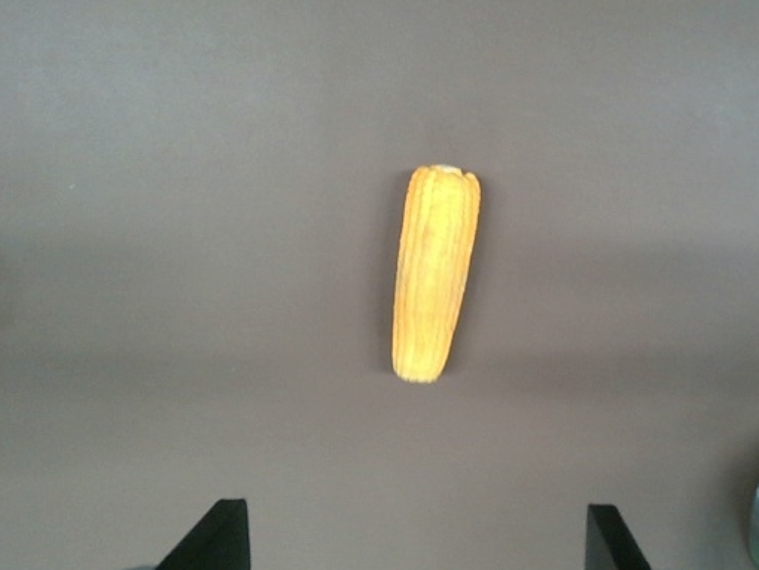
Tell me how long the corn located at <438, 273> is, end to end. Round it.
About 0.15 metres
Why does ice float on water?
Ice is less dense than liquid water because water expands as it freezes.
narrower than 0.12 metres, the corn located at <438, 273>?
Yep
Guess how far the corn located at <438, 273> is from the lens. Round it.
About 0.39 metres
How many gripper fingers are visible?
Two
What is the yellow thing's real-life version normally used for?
Eating as food
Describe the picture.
A yellow ear of corn lies on a plain grey surface, with two dark gripper fingers at the bottom edge and a sliver of a bluish object at the right.
